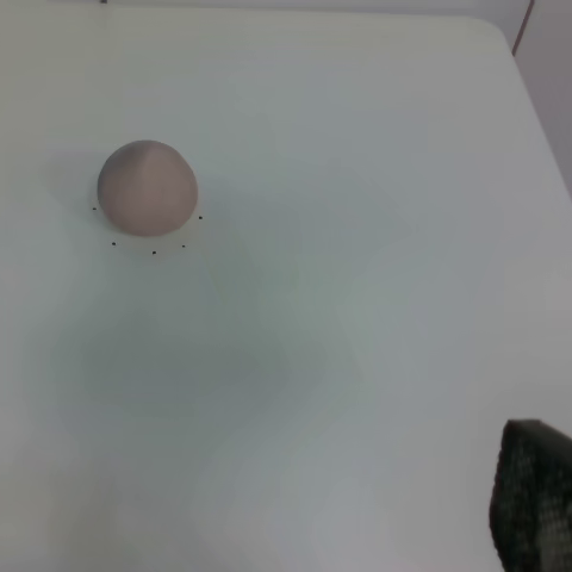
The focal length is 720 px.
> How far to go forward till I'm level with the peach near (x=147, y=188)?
14.1 in
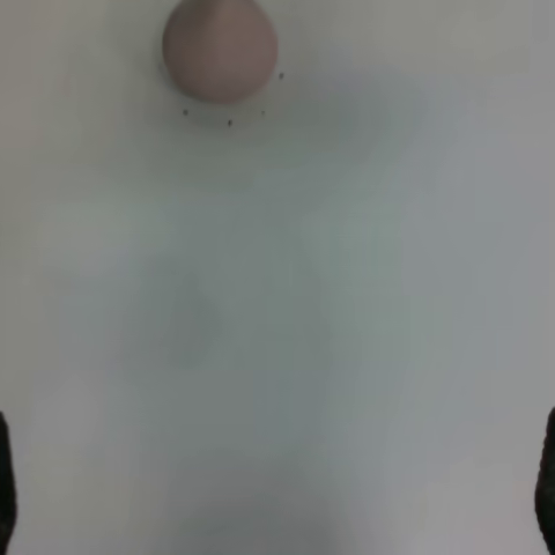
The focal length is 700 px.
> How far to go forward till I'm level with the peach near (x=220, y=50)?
12.5 in
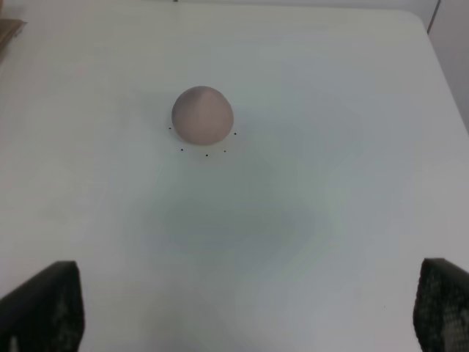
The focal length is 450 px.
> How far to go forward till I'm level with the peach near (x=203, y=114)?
14.1 in
